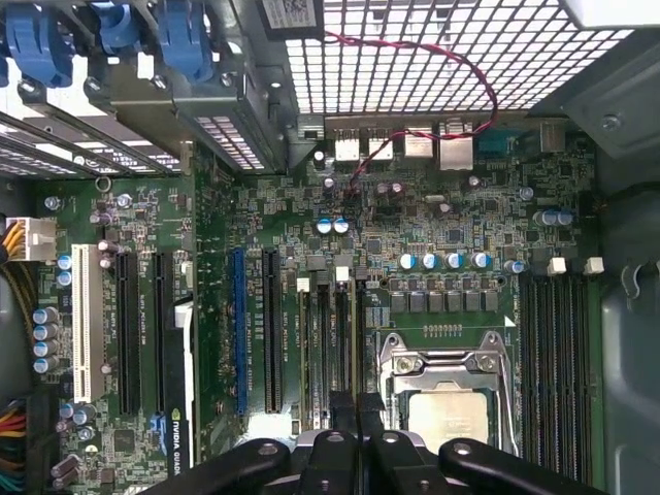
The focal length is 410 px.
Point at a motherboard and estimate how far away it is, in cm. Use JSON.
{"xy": [255, 298], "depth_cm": 23.2}
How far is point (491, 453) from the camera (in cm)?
10.0
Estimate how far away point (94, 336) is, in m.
0.221
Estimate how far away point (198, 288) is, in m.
0.163
